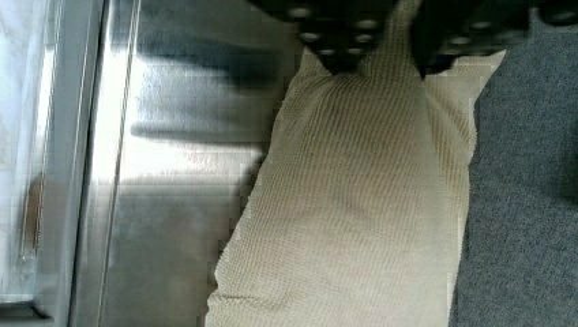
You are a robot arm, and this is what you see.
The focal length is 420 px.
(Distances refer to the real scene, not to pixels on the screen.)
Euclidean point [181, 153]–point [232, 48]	2.1 inches.
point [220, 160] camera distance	7.8 inches.
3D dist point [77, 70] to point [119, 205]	2.3 inches.
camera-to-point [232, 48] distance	7.6 inches.
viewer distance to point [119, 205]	7.1 inches.
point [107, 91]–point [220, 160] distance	2.2 inches.
